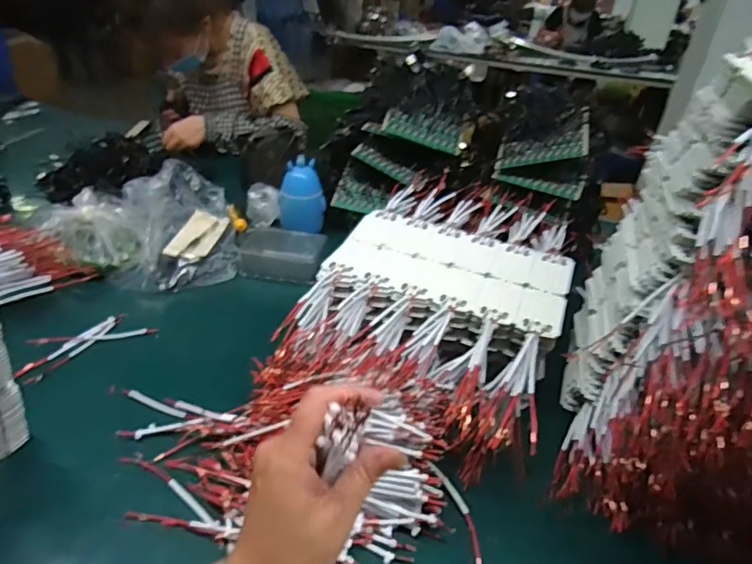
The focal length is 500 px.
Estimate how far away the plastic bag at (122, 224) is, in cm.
87.3
